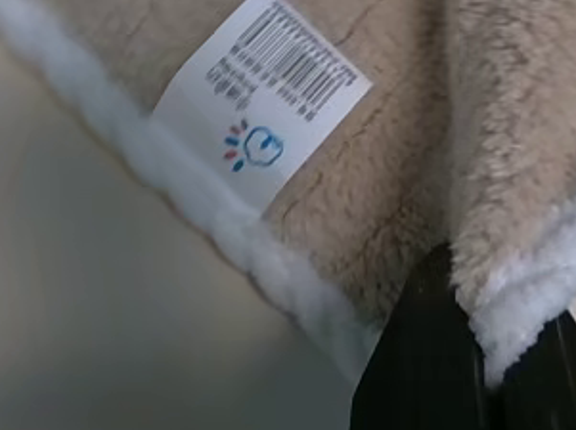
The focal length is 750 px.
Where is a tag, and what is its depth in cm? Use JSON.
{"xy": [257, 94], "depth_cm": 11.4}
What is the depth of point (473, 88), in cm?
11.3
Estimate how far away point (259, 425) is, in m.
0.12
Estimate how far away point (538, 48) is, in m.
0.12
